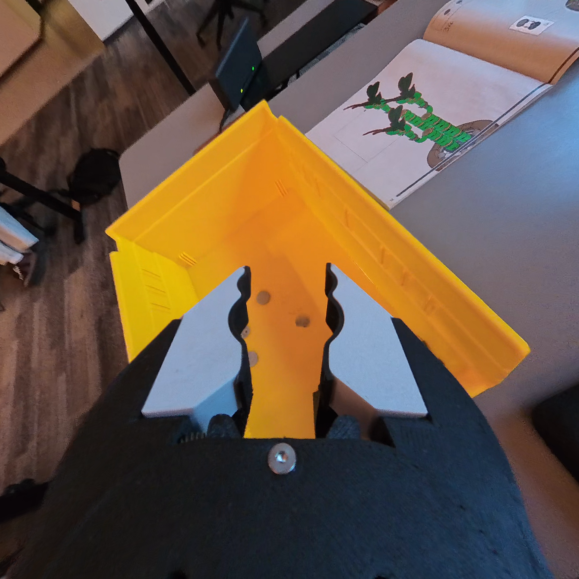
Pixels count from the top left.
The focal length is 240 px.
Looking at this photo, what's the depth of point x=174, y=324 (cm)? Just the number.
9
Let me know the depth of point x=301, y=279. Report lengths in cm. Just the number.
27
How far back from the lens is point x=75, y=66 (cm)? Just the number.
327
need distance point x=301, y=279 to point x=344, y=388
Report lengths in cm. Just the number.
20
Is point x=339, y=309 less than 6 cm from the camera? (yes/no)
no
